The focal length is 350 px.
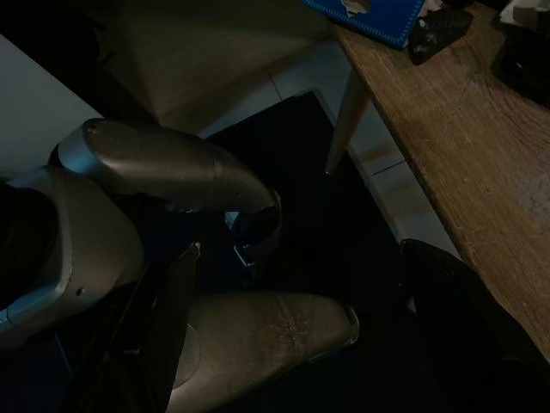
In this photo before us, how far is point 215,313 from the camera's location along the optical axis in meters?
0.304

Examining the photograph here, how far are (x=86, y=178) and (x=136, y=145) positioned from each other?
0.189 feet

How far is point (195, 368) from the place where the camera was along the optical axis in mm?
265

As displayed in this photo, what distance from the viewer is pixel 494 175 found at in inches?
6.12

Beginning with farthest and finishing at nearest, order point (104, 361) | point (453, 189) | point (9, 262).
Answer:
point (9, 262), point (453, 189), point (104, 361)

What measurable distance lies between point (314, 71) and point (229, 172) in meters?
0.692

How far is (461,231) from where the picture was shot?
0.497 feet

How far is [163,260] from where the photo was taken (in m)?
0.091

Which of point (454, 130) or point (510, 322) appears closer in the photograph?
point (510, 322)

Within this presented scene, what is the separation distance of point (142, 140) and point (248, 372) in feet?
0.778

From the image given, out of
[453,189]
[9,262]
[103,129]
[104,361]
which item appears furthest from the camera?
[103,129]

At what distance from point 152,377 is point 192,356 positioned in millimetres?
214

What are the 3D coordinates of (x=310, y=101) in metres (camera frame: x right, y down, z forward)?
(0.099, -0.283, 0.998)

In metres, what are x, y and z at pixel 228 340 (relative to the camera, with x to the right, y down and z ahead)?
(-0.040, 0.118, 0.291)

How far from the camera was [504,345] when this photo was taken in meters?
0.065

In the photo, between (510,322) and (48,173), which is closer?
(510,322)

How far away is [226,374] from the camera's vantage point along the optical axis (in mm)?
281

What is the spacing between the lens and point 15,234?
0.216m

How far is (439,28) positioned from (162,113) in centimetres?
112.1

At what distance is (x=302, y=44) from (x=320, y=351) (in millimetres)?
937

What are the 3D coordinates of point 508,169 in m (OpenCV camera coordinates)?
(0.104, -0.013, 0.154)

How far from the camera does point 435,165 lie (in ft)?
0.543

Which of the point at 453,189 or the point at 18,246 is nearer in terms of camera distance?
the point at 453,189
